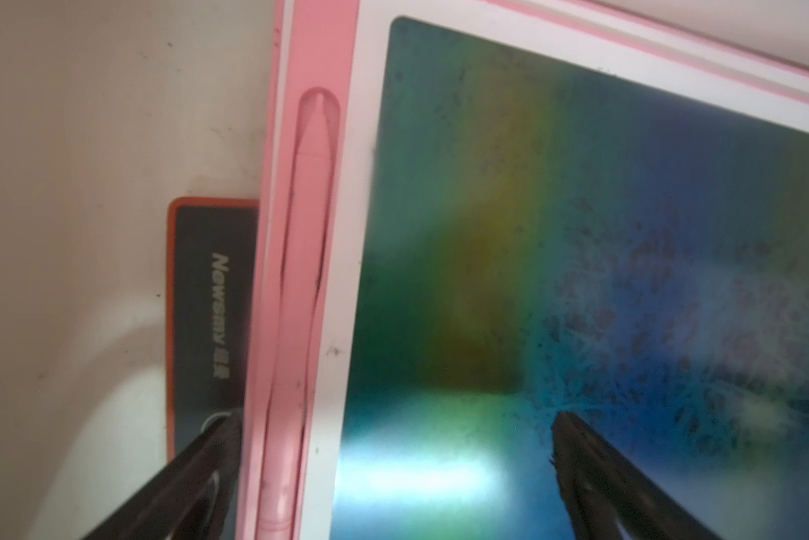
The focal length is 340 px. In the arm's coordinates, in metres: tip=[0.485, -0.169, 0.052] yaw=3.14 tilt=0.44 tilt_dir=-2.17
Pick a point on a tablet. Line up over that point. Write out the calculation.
Tablet: pixel (603, 243)
Going straight down, the gripper lands at: (390, 409)
Error right in the image ≈ 0.070 m
Error up in the image ≈ 0.047 m
Image right, in the arm's axes = (cos(yaw), sin(yaw)) = (cos(3.14), sin(3.14)) = (-1.000, 0.002)
Image up, in the arm's axes = (-sin(yaw), cos(yaw)) = (-0.002, -1.000)
Move = error right × image right + error up × image up = 0.070 × (-1.000, 0.002) + 0.047 × (-0.002, -1.000) = (-0.070, -0.047) m
Goal = tip + move = (0.485, -0.169) + (-0.070, -0.047) = (0.415, -0.216) m
Distance to move = √((-0.070)² + (-0.047)²) = 0.084 m
Lined up already (within 0.02 m)? 0.084 ≥ 0.02, so no
